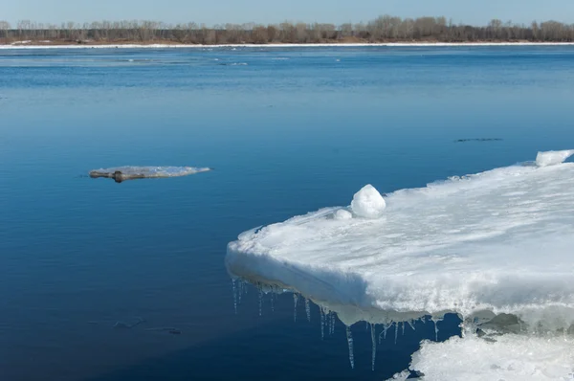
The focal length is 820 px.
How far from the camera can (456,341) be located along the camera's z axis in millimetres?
5355

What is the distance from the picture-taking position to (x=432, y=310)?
4.68 m

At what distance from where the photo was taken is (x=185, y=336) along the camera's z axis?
6613mm

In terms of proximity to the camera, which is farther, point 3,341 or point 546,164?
point 546,164

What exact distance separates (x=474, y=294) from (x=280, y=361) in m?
2.02

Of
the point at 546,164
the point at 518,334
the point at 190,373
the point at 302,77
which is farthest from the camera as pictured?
the point at 302,77

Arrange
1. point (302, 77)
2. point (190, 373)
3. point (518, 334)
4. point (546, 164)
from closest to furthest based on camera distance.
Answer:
point (518, 334), point (190, 373), point (546, 164), point (302, 77)

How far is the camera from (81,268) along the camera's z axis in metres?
8.18

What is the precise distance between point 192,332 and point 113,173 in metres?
6.41

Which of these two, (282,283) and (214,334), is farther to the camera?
(214,334)

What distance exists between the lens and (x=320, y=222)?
645 centimetres

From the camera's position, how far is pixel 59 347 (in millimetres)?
6469

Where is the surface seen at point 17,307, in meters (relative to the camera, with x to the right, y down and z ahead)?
(-2.37, 1.03, 7.21)

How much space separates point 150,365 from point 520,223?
301cm

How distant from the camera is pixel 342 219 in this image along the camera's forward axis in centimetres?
649

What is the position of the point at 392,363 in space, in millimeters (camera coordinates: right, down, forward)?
(796, 1300, 6160)

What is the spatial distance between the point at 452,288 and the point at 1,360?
3.58 metres

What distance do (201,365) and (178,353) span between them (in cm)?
26

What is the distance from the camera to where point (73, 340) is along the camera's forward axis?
6.59 m

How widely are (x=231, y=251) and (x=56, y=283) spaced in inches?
111

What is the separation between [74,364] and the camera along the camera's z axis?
6.20 meters

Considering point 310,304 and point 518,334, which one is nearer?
point 518,334

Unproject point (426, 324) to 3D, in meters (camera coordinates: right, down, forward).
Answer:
(1.16, 1.12, 6.83)
